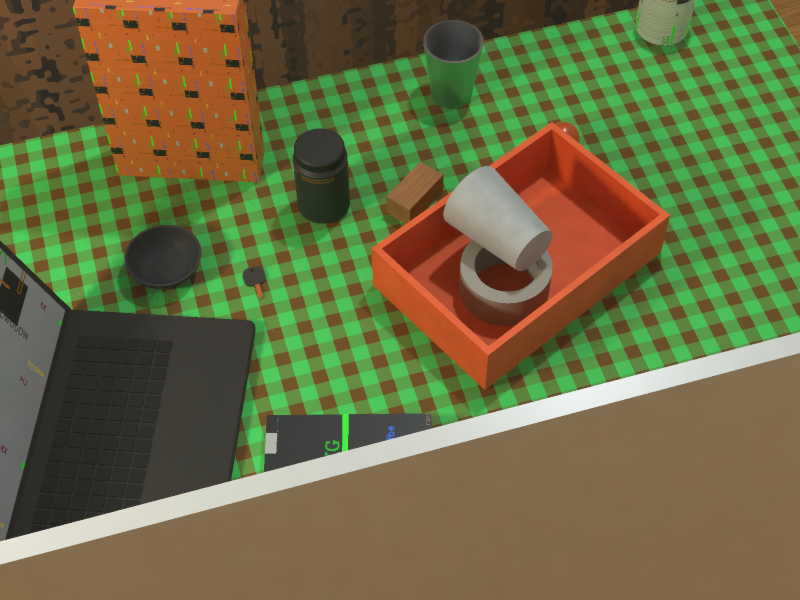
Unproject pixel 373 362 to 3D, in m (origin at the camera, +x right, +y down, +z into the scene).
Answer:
(-0.031, 0.074, 1.619)

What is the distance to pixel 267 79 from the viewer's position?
2.229 m

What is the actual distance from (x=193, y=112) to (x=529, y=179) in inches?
17.17

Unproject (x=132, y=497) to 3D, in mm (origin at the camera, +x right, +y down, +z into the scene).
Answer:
(-293, 216, 1505)

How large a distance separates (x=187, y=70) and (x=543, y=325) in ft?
1.682

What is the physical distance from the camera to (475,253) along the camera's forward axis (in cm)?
164.6

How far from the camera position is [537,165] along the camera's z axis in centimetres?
176.4

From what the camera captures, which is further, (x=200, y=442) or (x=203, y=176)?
(x=203, y=176)

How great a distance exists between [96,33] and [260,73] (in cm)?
65.4

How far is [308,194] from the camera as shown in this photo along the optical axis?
168.8 centimetres

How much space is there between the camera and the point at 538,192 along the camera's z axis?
1760 millimetres

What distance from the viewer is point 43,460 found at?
5.030 ft

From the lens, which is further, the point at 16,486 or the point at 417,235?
the point at 417,235

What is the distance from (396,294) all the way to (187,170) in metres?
0.336

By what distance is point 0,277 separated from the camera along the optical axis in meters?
1.535

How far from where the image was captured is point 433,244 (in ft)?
5.595

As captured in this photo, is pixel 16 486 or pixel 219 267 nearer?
pixel 16 486
